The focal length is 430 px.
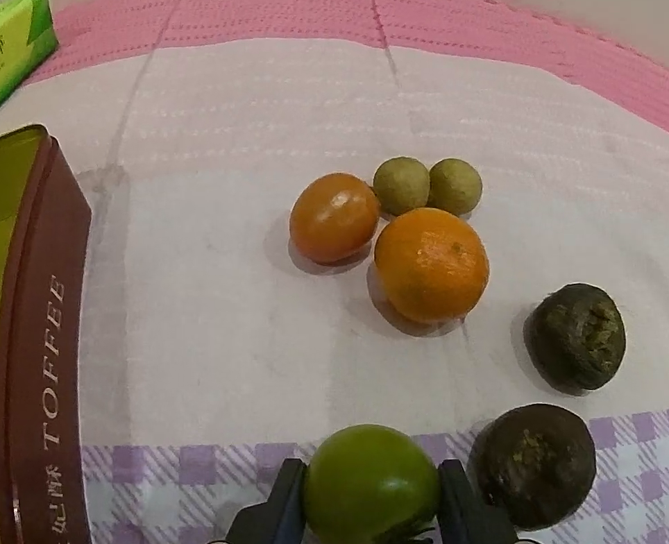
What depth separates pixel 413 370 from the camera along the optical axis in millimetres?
148

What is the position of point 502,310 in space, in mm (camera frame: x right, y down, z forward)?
(68, 14, 165)

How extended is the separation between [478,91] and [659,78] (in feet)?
1.011

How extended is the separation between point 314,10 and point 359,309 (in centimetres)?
25.9

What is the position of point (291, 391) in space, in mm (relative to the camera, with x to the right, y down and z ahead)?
(-15, 40, 140)

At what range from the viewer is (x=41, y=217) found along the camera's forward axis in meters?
0.125

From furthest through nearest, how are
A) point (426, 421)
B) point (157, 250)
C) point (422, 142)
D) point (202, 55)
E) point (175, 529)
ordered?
1. point (202, 55)
2. point (422, 142)
3. point (157, 250)
4. point (426, 421)
5. point (175, 529)

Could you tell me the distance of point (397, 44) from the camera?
0.883 ft

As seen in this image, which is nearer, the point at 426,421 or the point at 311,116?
the point at 426,421

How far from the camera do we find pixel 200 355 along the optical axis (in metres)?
0.144

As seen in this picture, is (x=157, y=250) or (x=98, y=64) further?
(x=98, y=64)

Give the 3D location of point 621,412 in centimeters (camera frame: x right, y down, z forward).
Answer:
(12.3, 5.5, 14.6)

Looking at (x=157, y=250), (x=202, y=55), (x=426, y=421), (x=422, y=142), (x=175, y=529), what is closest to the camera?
(x=175, y=529)

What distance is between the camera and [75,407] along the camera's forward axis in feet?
0.419

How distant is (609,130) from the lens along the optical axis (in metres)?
0.252

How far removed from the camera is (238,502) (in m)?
0.118

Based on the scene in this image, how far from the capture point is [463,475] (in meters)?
0.095

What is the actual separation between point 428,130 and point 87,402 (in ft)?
0.665

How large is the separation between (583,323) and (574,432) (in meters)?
0.046

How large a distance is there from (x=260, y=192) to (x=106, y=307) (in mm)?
80

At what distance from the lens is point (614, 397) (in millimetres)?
149

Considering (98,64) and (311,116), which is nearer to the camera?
(311,116)

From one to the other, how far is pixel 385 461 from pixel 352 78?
0.217 meters
